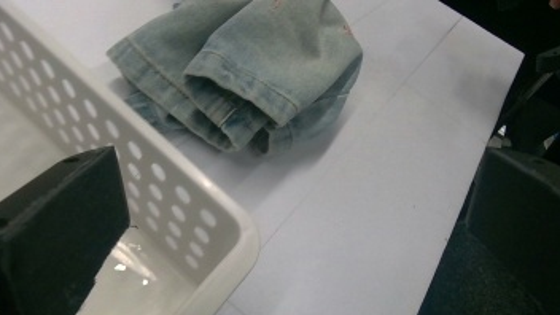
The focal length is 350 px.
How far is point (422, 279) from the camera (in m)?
0.247
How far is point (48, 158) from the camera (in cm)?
21.0
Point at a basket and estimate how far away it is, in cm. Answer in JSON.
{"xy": [27, 112], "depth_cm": 21.3}
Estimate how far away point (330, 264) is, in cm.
23.2
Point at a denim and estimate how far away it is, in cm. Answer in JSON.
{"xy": [239, 67], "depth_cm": 20.9}
